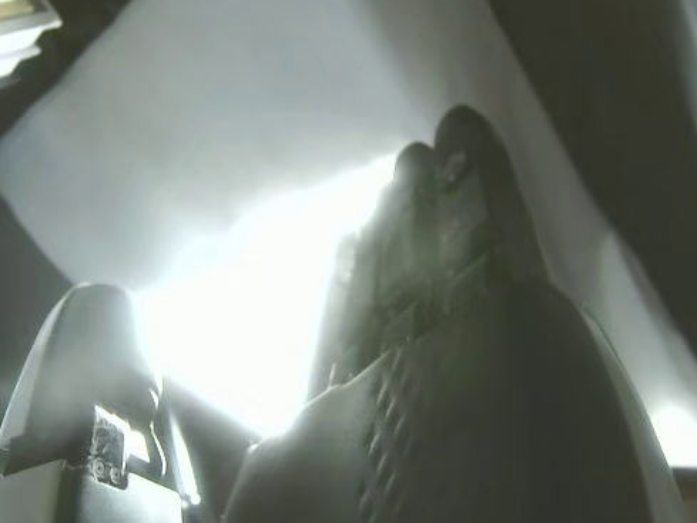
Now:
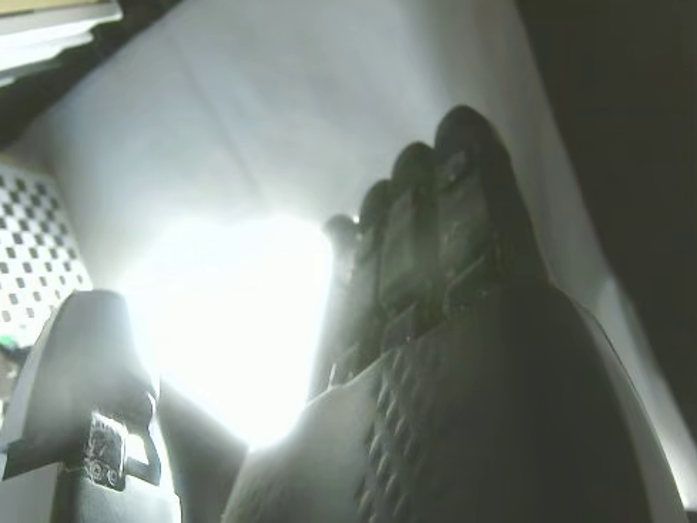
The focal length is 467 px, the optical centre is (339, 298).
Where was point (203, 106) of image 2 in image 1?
[165, 107]
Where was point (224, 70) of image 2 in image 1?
[180, 68]
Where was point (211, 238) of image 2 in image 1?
[194, 239]
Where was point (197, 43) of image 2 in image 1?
[150, 44]
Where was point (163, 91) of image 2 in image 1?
[125, 98]
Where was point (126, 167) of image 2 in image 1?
[103, 178]
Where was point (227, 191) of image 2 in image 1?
[201, 189]
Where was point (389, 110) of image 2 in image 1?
[346, 85]
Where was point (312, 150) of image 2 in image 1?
[276, 136]
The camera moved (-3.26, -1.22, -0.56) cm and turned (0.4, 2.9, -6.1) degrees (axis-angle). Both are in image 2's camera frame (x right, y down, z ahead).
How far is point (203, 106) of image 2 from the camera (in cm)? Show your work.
In image 1: (165, 107)
Lens distortion: small
Without the rotation = (165, 107) rotated by (-0.4, -2.9, 6.1) degrees = (160, 88)
Parallax in x = 160 - 203 = -43 px
Pixels from centre = 160 - 339 = -179 px
Depth = (focal length × move right - pixels from centre × move ahead) / parallax = (467 × (-3.26) - (-179) × (-0.56)) / (-43) = (-1522.42 - 100.24) / (-43) = -1622.66 / (-43) = 37.7 cm
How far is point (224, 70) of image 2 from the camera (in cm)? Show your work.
In image 1: (180, 68)
Lens distortion: small
Without the rotation = (180, 68) rotated by (-0.4, -2.9, 6.1) degrees = (180, 51)
Parallax in x = 180 - 224 = -44 px
Pixels from centre = 180 - 339 = -159 px
Depth = (focal length × move right - pixels from centre × move ahead) / parallax = (467 × (-3.26) - (-159) × (-0.56)) / (-44) = (-1522.42 - 89.04) / (-44) = -1611.46 / (-44) = 36.6 cm
